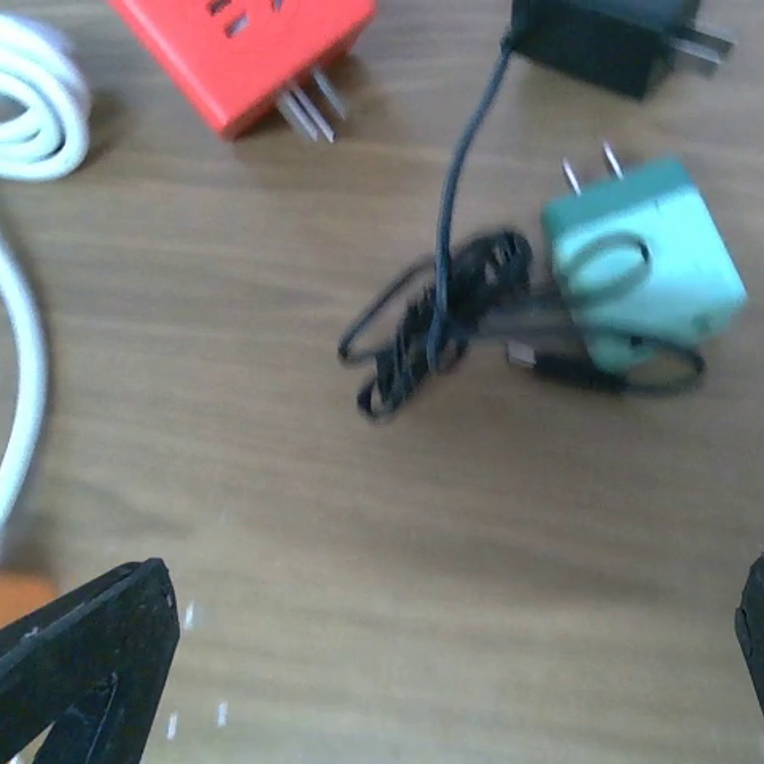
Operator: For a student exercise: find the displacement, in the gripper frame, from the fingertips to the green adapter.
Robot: Right: 4.6 centimetres / up: 3.0 centimetres / forward: 8.1 centimetres.
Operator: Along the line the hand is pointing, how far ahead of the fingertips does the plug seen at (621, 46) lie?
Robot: ~13.5 centimetres.
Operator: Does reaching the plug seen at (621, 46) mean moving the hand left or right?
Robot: Right.
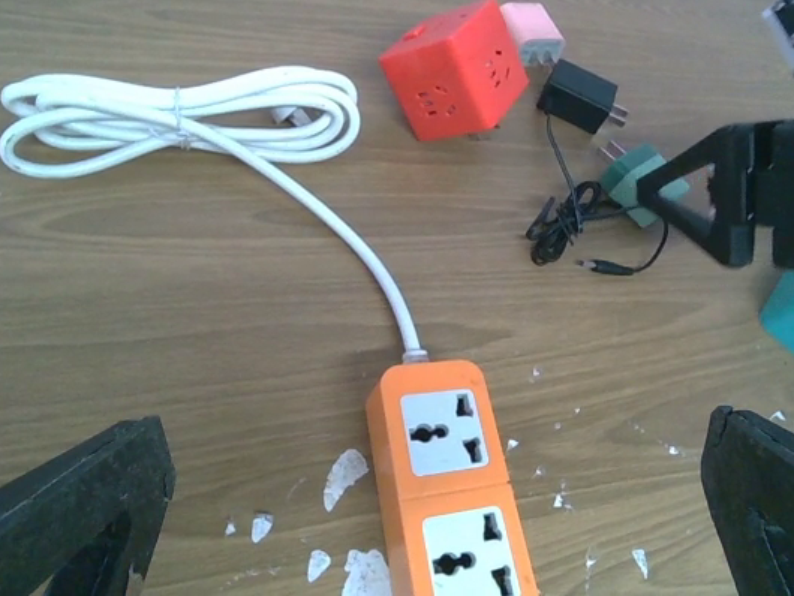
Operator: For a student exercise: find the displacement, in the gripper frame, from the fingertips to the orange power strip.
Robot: Right: 0.6 centimetres / down: 12.2 centimetres / forward: 9.2 centimetres.
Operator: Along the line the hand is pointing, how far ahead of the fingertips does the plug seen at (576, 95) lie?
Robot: ~34.3 centimetres.
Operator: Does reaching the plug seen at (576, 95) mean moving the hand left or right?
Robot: Right.
